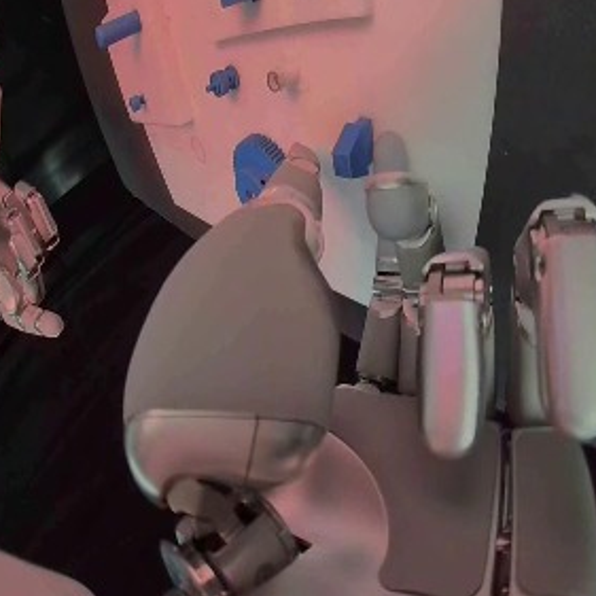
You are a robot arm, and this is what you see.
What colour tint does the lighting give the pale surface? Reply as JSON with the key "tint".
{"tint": "pink"}
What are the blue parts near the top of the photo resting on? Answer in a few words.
A pale, pink-lit surface
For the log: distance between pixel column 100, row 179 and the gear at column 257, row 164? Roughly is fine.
134 centimetres
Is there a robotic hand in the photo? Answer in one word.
Yes
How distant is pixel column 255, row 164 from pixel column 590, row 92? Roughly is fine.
19 centimetres
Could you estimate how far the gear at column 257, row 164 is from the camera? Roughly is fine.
18 centimetres
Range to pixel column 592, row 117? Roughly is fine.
6 centimetres
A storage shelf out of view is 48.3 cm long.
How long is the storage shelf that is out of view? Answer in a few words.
48.3 cm
